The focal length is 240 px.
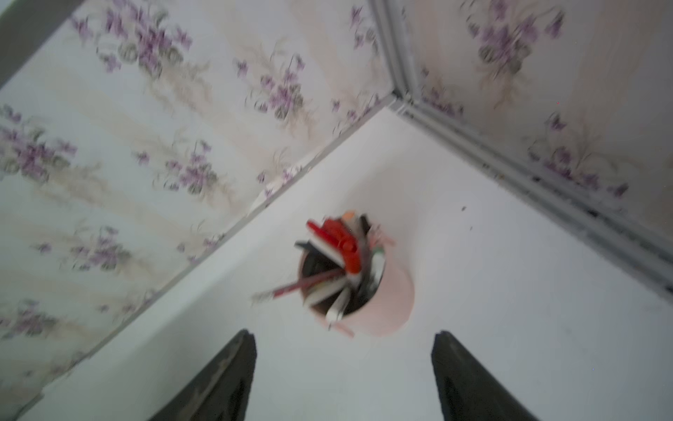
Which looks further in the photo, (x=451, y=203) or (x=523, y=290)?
(x=451, y=203)

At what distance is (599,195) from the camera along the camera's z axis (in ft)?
0.933

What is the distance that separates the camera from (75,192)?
1.283 feet

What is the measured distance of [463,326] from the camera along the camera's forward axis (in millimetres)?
252

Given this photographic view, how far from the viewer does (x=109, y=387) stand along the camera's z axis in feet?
1.442

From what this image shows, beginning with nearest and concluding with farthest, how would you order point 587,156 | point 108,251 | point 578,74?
1. point 578,74
2. point 587,156
3. point 108,251

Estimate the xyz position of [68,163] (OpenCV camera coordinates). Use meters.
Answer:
(-0.417, -0.067, 0.366)

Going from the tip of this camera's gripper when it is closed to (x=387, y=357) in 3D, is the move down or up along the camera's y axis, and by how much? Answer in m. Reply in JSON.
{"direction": "down", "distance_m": 0.106}

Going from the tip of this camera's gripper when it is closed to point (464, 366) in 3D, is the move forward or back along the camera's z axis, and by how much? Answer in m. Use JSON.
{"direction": "back", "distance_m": 0.023}

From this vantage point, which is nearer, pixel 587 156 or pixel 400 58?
pixel 587 156

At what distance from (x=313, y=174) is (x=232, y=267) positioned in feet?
0.758

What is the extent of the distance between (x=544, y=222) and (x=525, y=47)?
0.186 meters

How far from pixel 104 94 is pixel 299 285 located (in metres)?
0.389

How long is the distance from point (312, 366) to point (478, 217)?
0.276 m

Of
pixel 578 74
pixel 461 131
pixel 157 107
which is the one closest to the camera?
pixel 578 74

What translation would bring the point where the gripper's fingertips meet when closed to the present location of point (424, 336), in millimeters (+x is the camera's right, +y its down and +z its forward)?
(98, 81, 168)

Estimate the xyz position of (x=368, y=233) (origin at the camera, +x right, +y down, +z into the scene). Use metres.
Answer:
(0.030, 0.020, 0.222)

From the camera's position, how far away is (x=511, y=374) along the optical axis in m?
0.219

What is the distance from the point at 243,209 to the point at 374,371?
0.406 meters

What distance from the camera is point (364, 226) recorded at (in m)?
0.227

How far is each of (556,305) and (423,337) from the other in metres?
0.130

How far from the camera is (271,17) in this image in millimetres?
361

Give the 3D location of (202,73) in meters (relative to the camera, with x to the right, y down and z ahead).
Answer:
(-0.210, -0.198, 0.367)

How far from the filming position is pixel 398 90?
49.5 cm

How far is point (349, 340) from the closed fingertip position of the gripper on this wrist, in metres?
0.226

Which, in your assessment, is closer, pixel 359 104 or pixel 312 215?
pixel 312 215

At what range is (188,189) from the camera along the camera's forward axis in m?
0.462
